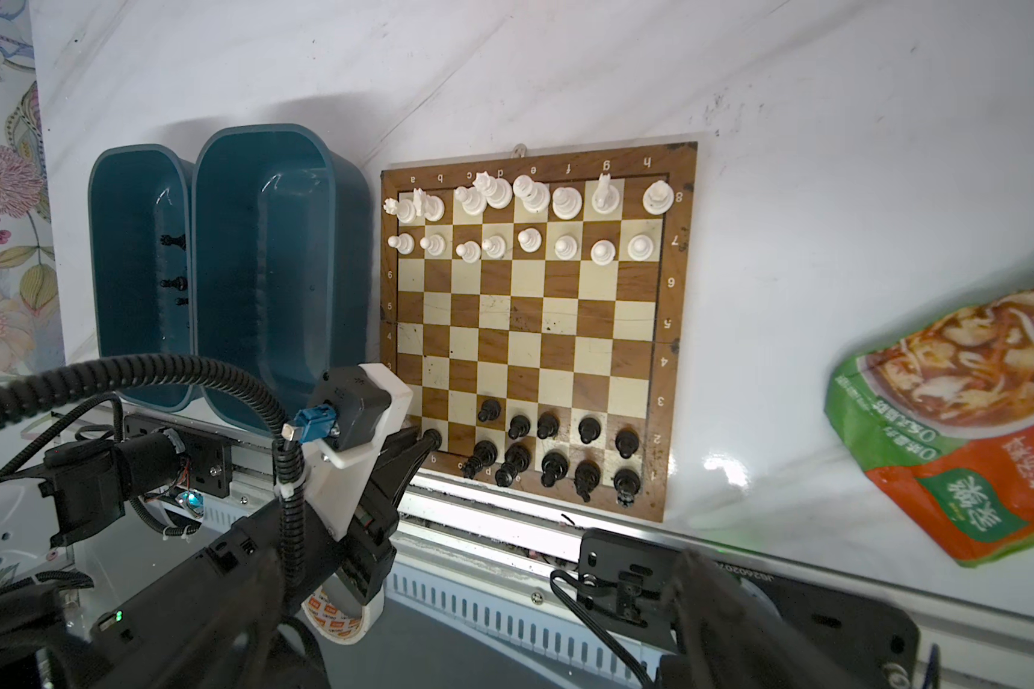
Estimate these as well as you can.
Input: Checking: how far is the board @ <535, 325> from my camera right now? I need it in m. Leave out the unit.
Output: 0.304
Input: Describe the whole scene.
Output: A brown and cream chessboard with white and black pieces lies on a pale, marble-patterned surface, with two dark teal bins to its left and a colourful food packet to its right. A black robot arm with cables reaches in from the lower left, and metal rails run along the bottom.
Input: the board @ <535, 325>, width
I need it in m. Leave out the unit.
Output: 0.237
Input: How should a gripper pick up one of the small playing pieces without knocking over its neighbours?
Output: Gently, from straight above.
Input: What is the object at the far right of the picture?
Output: It is a green and orange food packet with a picture of a prepared dish on it.
